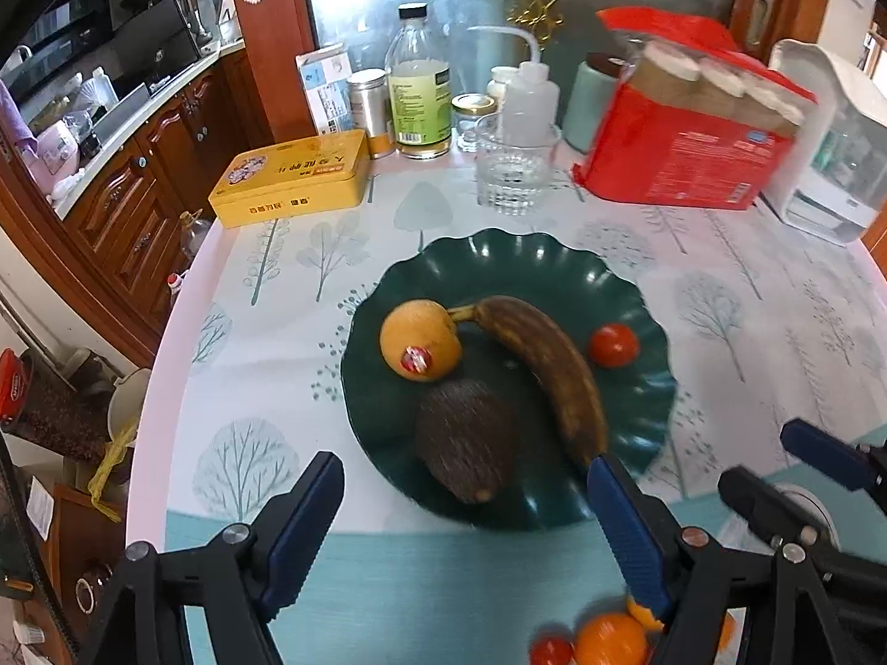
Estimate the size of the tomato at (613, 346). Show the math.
Physical size ≈ 3.2 cm
Endpoints: (613, 323), (613, 367)
Apparent size = 367 - 323 = 44 px
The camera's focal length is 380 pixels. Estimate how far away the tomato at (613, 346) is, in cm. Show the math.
Distance = focal length * physical size / apparent size = 380 * 3.2 / 44 = 27.6 cm
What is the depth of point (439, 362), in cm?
24.1
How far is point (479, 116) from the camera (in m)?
0.38
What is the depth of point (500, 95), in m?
0.38
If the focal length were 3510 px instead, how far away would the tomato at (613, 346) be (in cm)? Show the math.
Distance = focal length * physical size / apparent size = 3510 * 3.2 / 44 = 255.3 cm
